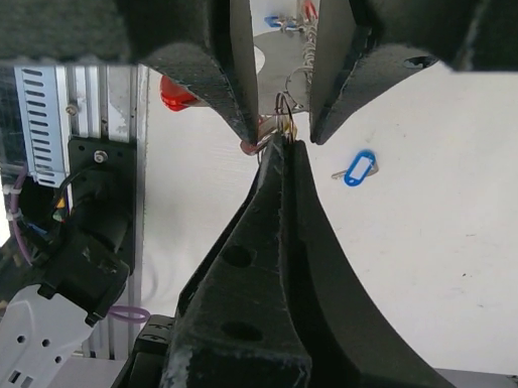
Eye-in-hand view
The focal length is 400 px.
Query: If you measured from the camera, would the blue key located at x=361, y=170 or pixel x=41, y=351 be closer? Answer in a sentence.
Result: In the depth comparison of the blue key located at x=361, y=170 and pixel x=41, y=351, the closer one is pixel x=41, y=351.
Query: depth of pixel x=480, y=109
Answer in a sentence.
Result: Pixel x=480, y=109 is at a depth of 40.0 cm.
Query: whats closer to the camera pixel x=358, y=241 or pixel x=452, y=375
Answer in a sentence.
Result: Between pixel x=358, y=241 and pixel x=452, y=375, the one closer to the camera is pixel x=358, y=241.
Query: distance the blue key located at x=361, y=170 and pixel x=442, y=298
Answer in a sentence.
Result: The estimated distance from pixel x=442, y=298 to the blue key located at x=361, y=170 is 26.8 cm.
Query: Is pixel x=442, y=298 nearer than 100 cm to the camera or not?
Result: Yes.
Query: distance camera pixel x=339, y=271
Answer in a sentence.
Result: In this image, the depth of pixel x=339, y=271 is roughly 10.7 cm.
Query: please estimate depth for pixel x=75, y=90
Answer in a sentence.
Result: Along the camera's viewing axis, pixel x=75, y=90 is 40.0 cm out.
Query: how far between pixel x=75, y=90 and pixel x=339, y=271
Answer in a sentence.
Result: The distance from pixel x=75, y=90 to pixel x=339, y=271 is 37.8 cm.
